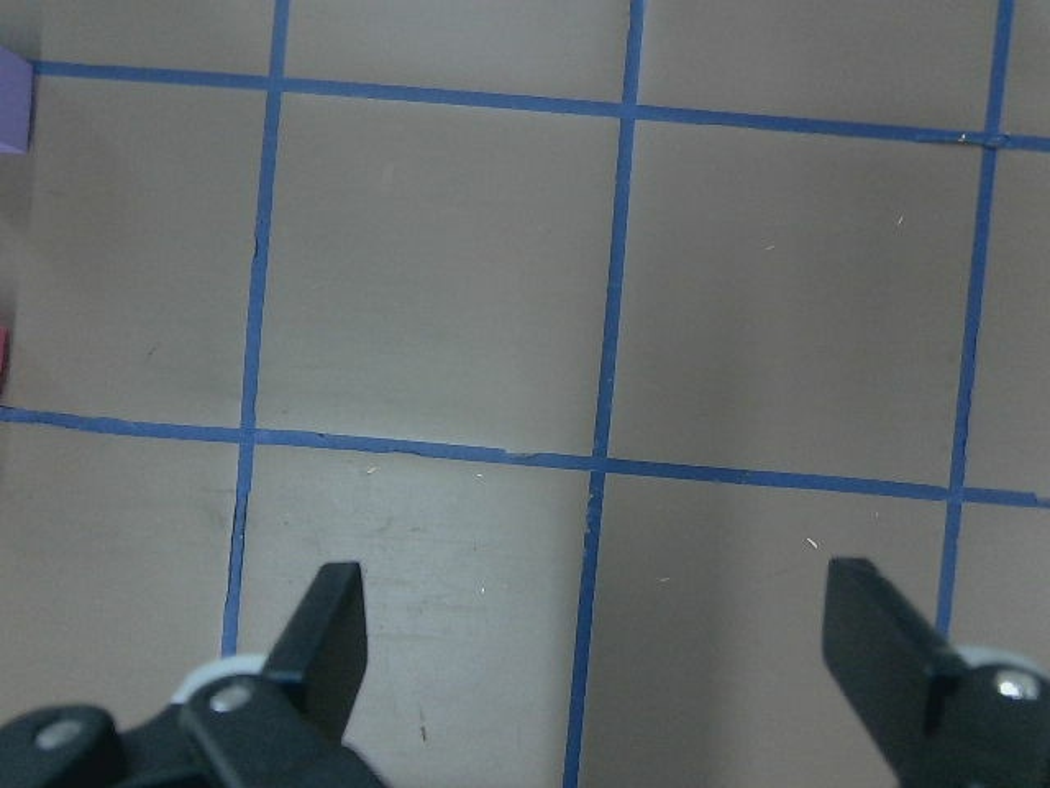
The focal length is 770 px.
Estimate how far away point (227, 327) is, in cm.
51.8
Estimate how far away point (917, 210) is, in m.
0.512
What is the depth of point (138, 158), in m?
0.517
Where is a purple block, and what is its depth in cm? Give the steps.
Pixel: (17, 73)
Edges: (16, 56), (16, 151)
Apparent size = 151 - 56 = 95 px
True size ~ 6.1 cm
Distance from the camera = focal length * true size / apparent size = 770 * 6.1 / 95 = 49.4 cm
